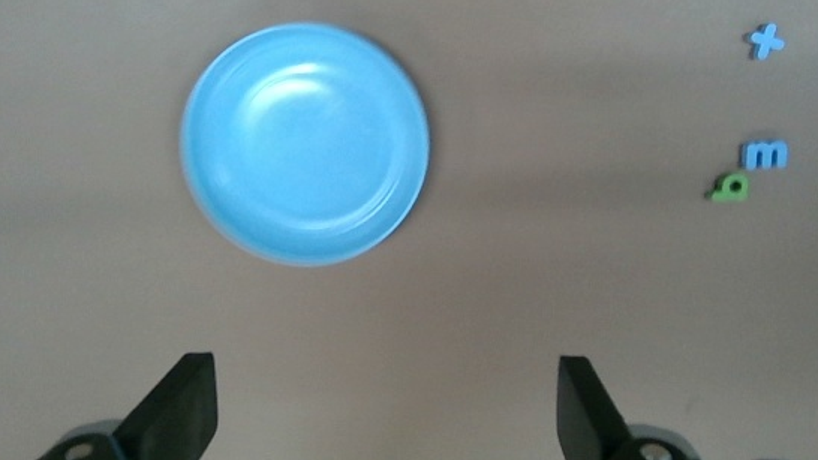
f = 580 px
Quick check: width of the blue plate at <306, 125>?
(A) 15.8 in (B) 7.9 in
B

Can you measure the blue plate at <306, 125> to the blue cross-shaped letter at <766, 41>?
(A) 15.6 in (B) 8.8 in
A

